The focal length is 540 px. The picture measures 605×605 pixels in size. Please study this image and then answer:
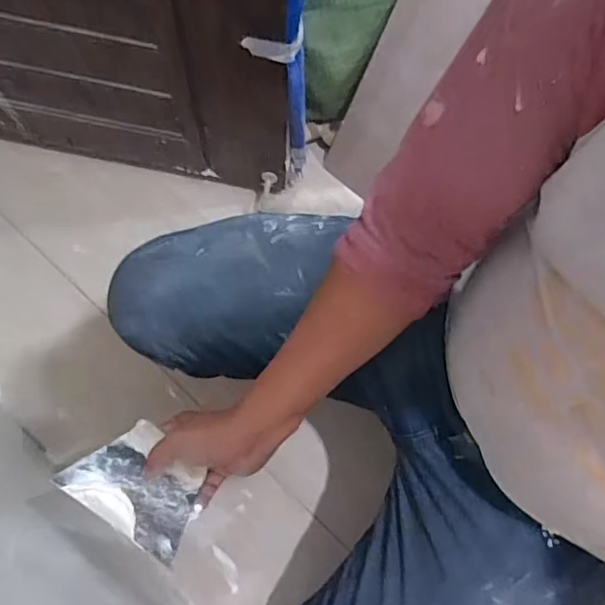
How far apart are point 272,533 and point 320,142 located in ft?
2.07

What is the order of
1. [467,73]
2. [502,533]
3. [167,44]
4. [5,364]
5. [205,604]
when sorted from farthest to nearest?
[5,364] → [205,604] → [167,44] → [502,533] → [467,73]

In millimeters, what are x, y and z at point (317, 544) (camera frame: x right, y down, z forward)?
(20, 326, 729)

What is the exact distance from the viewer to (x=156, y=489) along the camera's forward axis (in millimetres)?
539

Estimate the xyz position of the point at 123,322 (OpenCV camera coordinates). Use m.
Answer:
(-0.190, 0.021, 0.576)

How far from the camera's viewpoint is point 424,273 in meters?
0.43

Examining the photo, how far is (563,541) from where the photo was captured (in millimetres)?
474

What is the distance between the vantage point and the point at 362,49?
77.6 centimetres

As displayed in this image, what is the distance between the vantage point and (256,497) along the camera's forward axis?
75.0 centimetres

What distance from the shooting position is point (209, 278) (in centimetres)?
54.6

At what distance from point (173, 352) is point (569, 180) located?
41.5 cm

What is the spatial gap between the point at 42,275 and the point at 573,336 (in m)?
0.77

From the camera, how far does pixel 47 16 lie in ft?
2.04

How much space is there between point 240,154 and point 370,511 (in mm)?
542

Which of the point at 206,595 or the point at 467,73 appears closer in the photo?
the point at 467,73

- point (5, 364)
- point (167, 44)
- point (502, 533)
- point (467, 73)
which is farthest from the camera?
point (5, 364)

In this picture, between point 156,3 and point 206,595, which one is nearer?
point 156,3

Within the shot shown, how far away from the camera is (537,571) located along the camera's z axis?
476mm

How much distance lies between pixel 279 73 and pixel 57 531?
22.83 inches

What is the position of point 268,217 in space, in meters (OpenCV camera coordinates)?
(-0.036, -0.091, 0.578)

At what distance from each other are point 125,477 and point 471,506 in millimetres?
328

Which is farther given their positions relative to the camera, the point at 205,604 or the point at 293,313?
the point at 205,604

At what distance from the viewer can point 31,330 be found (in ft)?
2.63
